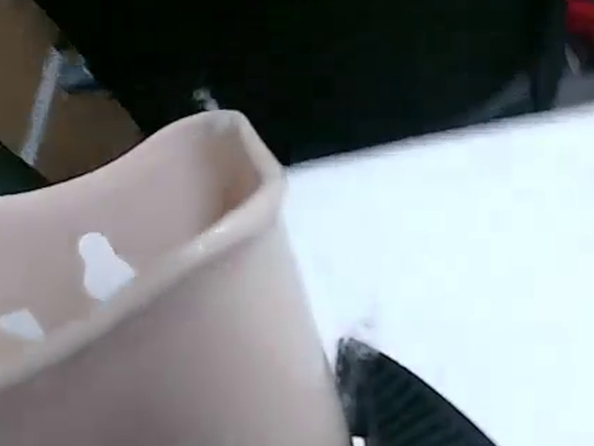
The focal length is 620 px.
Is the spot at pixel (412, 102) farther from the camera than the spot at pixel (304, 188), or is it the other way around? The spot at pixel (412, 102), I'd say.
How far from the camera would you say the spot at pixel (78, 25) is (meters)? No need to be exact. Estimated at 0.50 meters.
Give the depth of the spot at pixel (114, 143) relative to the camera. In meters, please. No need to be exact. It's 1.32 meters away.
